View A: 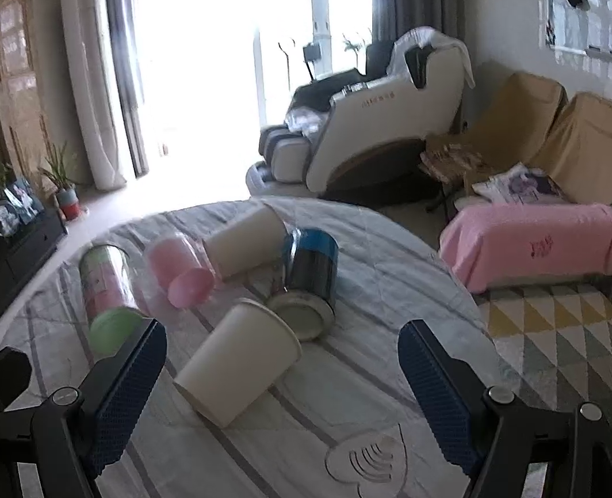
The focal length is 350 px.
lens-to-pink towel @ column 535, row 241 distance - 78.8 cm
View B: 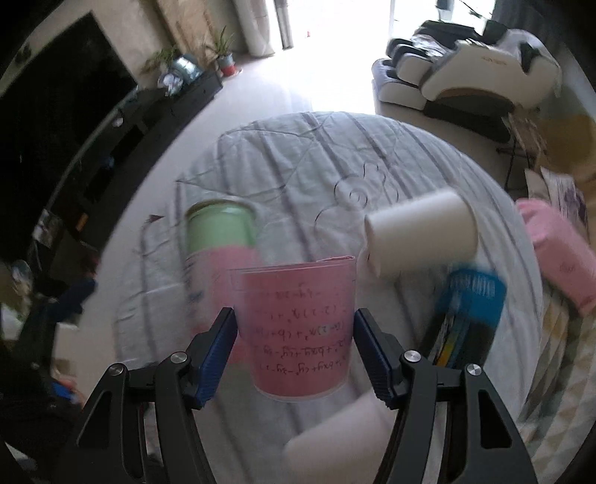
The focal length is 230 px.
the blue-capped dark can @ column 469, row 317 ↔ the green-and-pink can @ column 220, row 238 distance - 20.2 cm
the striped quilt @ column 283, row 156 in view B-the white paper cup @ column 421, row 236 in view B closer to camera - the white paper cup
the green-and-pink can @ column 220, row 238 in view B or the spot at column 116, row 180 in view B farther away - the spot at column 116, row 180 in view B
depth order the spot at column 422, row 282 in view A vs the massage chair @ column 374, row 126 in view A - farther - the massage chair @ column 374, row 126 in view A
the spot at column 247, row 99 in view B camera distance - 139.1 cm
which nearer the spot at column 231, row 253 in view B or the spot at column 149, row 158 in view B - the spot at column 231, row 253 in view B
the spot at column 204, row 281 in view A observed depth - 36.8 cm
